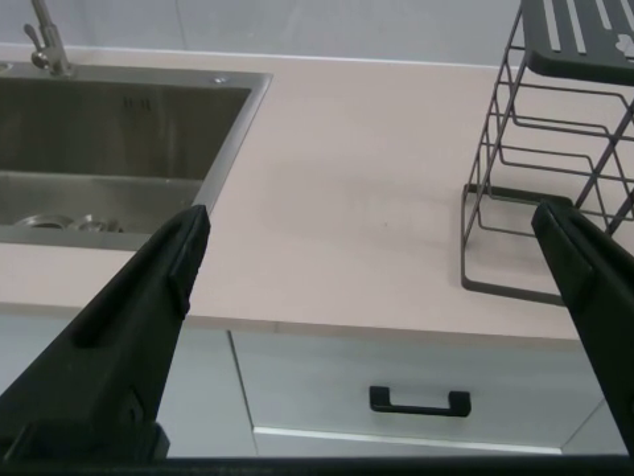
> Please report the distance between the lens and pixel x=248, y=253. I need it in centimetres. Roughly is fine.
39 centimetres, roughly.
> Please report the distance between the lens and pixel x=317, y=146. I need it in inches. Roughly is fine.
About 20 inches.
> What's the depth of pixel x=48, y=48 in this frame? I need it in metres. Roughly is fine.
It's roughly 0.64 metres from the lens.
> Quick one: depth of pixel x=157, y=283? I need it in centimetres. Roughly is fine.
The depth is 10 centimetres.
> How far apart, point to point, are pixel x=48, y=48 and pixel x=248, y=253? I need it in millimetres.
My estimate is 500 millimetres.
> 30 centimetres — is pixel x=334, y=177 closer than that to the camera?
no
